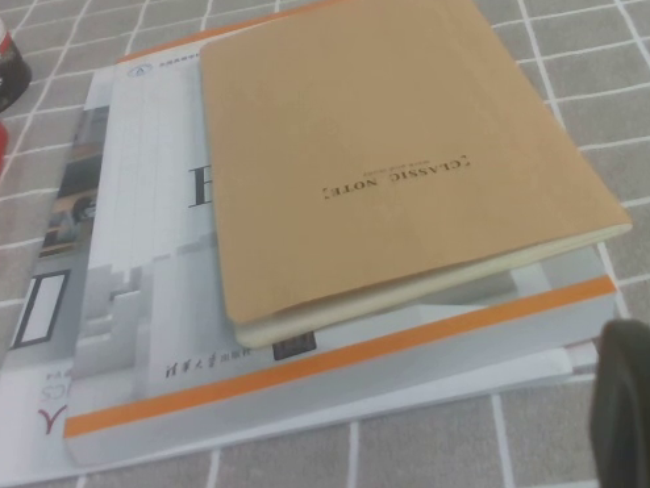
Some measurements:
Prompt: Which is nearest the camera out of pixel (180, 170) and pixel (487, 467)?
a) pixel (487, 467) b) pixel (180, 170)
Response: a) pixel (487, 467)

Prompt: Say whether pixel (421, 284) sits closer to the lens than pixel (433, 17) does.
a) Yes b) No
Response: a) Yes

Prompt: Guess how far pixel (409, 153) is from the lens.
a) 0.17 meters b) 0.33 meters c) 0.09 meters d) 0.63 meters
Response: b) 0.33 meters

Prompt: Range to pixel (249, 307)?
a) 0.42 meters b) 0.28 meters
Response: b) 0.28 meters

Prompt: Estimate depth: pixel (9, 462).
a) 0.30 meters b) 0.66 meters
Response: a) 0.30 meters

